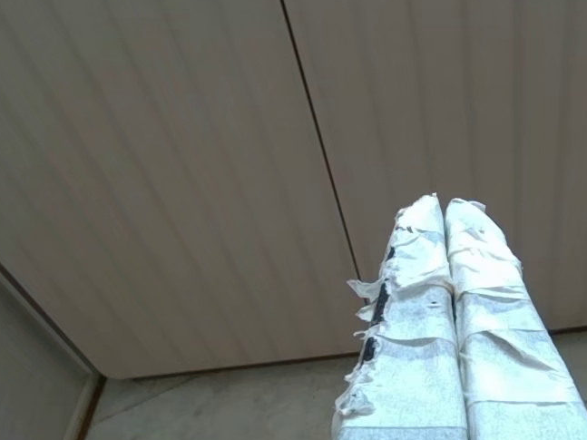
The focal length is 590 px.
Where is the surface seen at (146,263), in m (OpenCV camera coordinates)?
(-0.167, 0.052, 0.723)

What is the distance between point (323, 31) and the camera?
51.2 cm

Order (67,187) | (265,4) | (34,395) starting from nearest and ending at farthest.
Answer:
1. (265,4)
2. (67,187)
3. (34,395)

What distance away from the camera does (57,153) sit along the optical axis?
620mm

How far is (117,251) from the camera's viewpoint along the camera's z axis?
2.332 feet

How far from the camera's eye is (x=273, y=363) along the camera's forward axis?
0.902 metres

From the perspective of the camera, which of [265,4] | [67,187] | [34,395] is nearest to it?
[265,4]

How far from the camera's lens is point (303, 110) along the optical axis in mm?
566

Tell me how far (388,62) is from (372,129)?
7.2cm

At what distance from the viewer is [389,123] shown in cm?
57.1

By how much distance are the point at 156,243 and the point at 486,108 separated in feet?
1.287

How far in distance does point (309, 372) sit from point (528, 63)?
0.553 m

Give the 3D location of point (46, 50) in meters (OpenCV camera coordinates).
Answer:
(-0.203, -0.142, 0.544)

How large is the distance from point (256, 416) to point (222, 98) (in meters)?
0.483

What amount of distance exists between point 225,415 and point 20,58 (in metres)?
0.534

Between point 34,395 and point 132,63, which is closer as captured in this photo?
point 132,63

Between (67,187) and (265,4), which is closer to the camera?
(265,4)

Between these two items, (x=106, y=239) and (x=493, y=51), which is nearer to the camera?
(x=493, y=51)

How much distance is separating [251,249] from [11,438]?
0.389 metres

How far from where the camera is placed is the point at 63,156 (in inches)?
24.45

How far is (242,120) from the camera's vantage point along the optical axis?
22.78 inches

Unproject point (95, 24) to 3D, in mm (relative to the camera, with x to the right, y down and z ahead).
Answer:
(-158, -159, 525)

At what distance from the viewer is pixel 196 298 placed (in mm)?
762
